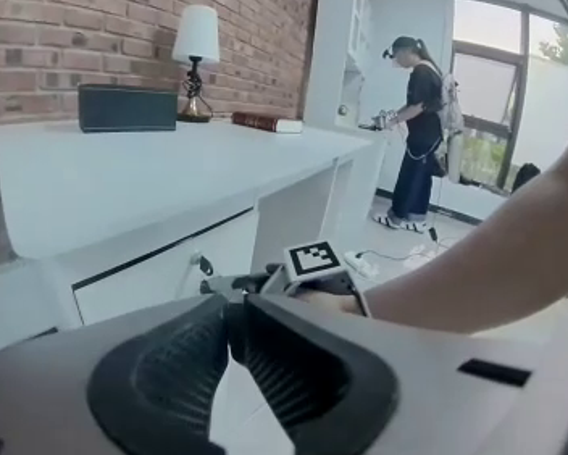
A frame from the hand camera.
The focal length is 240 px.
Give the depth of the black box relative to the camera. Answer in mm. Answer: 369 millimetres
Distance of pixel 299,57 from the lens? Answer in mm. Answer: 1415 millimetres
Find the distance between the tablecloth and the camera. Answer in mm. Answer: This photo doesn't show any tablecloth.
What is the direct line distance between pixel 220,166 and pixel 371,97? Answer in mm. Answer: 2670 millimetres
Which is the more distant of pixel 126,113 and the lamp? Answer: the lamp
